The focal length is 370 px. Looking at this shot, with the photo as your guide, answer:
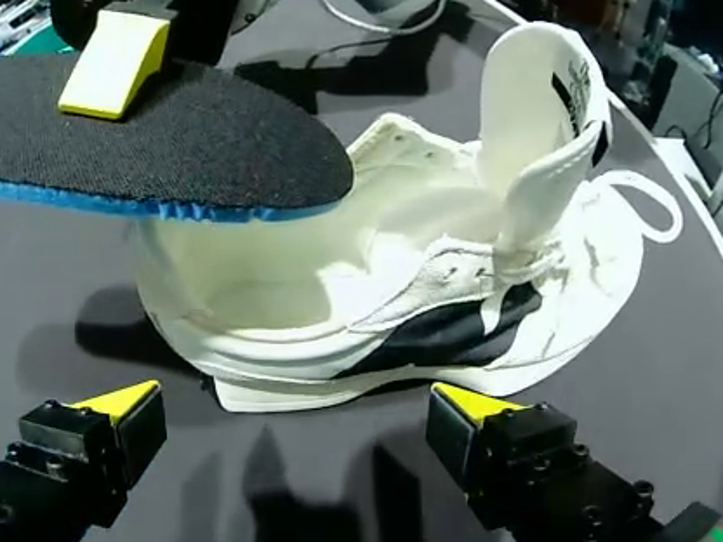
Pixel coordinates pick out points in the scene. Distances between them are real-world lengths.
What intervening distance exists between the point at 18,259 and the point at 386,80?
17.80 inches

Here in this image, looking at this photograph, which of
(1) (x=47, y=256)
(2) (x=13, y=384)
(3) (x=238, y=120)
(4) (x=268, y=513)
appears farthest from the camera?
(1) (x=47, y=256)

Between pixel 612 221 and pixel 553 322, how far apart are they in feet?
0.252

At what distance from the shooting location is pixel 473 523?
6.19 inches

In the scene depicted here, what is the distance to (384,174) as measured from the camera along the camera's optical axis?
6.24 inches

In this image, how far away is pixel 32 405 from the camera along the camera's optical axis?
18.2cm

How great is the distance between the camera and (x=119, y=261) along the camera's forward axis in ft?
0.830

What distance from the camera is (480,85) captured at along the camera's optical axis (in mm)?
371

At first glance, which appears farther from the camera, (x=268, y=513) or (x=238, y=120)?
(x=268, y=513)

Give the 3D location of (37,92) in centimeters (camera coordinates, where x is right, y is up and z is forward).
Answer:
(-9.7, 5.5, 6.9)

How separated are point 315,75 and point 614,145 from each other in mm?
356

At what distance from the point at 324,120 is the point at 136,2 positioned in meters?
0.256

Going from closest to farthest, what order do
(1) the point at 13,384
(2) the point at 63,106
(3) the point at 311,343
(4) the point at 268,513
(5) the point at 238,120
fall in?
1. (2) the point at 63,106
2. (5) the point at 238,120
3. (3) the point at 311,343
4. (4) the point at 268,513
5. (1) the point at 13,384

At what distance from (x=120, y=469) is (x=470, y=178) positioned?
17.1 cm

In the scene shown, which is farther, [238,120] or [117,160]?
[238,120]

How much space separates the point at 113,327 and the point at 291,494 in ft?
0.562

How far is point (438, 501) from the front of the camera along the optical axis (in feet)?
0.546

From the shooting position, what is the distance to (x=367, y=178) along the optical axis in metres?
0.158

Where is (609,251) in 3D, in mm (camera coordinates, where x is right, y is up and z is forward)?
(148, 10, 182)

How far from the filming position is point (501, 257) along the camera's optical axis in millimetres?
128

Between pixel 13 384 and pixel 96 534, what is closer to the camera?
pixel 96 534

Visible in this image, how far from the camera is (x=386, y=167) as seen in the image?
0.155m

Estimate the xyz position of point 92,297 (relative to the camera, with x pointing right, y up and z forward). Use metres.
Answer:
(-0.210, -0.024, 0.234)
